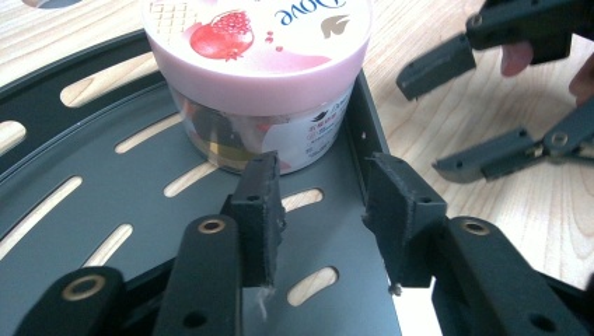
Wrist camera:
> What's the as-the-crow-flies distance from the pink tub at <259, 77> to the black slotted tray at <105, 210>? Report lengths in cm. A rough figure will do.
11 centimeters
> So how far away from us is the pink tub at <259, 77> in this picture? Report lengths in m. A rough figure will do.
0.10 meters
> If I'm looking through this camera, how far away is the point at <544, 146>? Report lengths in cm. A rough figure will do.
13 centimeters
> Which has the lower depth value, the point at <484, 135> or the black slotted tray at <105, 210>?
the black slotted tray at <105, 210>
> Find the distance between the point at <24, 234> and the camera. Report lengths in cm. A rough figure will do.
14 centimeters
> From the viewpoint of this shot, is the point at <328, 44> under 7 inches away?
yes
